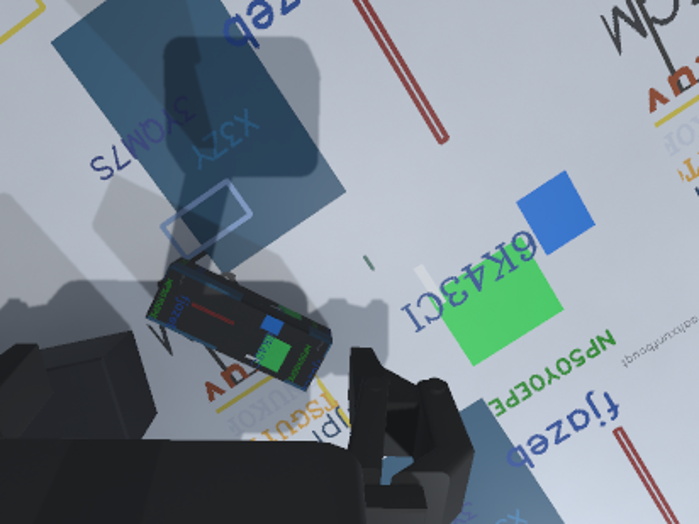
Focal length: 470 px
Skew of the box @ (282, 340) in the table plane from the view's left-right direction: 28°
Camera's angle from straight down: 12°
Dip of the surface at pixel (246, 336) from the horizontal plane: 0°
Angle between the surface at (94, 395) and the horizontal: 0°
